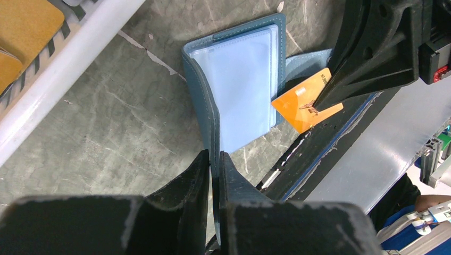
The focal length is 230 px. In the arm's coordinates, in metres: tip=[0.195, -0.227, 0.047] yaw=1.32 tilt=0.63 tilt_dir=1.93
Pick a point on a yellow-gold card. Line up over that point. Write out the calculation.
Yellow-gold card: at (293, 103)
Where the gripper would land: (190, 127)
Offset right in the picture ≈ 0.096 m
Offset up in the picture ≈ 0.003 m
Picture right, in the arm's axes = (cos(yaw), sin(yaw)) = (cos(1.32), sin(1.32)) = (0.248, 0.969)
Picture up, in the arm's axes = (-sin(yaw), cos(yaw)) = (-0.969, 0.248)
Move = offset right · picture right + offset up · picture up = 0.096 · (0.248, 0.969) + 0.003 · (-0.969, 0.248) = (0.021, 0.094) m
New position = tip + move = (0.195, -0.227) + (0.021, 0.094) = (0.216, -0.133) m
Distance to move = √(0.021² + 0.094²) = 0.096 m
Lined up before the move (within 0.02 m)? 0.096 ≥ 0.02, so no
